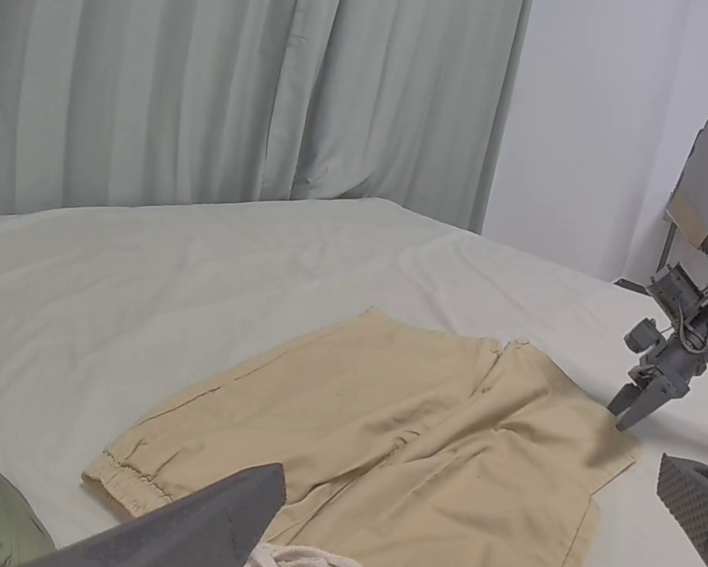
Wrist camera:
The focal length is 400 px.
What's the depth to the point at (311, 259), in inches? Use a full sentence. From the lens, the point at (311, 259) is about 35.5in away.
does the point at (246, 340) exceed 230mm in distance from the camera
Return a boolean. True
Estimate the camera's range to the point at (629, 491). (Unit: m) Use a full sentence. The point at (629, 491) appears at a camera distance of 0.335m.
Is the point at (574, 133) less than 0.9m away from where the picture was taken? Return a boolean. False
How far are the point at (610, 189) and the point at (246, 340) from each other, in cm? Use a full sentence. A string stretched from the point at (610, 189) to the point at (246, 340) would measure 204.1cm.
